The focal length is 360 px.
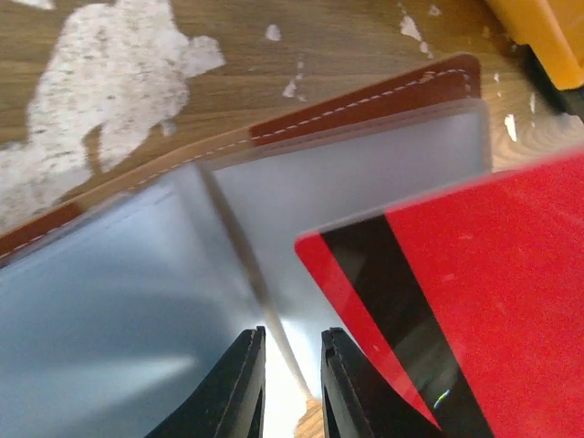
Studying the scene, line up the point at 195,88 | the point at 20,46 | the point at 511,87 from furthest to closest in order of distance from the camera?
1. the point at 511,87
2. the point at 195,88
3. the point at 20,46

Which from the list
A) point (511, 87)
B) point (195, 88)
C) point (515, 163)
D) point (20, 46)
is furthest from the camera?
point (515, 163)

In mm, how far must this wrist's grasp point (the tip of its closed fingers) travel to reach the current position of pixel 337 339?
17

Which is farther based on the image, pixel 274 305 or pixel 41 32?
pixel 274 305

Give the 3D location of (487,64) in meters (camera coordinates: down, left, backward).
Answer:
(-0.082, -0.102, -0.183)

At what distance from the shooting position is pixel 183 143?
90mm

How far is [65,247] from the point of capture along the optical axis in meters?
0.071

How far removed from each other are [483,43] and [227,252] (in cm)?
16.9

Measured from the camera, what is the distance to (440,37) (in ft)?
0.499

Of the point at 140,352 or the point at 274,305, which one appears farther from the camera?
the point at 274,305

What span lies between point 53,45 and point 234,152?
0.043 meters

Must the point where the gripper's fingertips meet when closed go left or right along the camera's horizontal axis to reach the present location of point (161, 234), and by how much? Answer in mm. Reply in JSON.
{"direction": "left", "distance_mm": 31}

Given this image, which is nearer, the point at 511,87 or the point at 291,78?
the point at 291,78

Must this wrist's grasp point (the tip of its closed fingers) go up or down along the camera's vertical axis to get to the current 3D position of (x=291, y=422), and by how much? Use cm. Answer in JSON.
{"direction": "down", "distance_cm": 3.7}

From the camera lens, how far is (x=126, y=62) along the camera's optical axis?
0.079 meters

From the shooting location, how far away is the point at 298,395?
0.127m

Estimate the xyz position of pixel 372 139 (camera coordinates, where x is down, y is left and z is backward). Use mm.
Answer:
(-20, -19, -84)

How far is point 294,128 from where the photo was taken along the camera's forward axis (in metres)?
0.086

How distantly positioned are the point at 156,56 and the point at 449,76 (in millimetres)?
69

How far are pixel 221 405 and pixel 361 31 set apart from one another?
121 millimetres

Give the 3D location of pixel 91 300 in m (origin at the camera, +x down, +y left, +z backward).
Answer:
(0.016, 0.042, -0.075)

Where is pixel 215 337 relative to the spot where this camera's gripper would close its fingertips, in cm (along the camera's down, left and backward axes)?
(-0.3, 2.1, -0.2)

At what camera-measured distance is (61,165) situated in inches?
2.92

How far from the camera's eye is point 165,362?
0.088 m

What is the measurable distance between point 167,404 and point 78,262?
4.6 centimetres

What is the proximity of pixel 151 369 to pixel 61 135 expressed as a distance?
57mm

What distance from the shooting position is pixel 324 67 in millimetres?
114
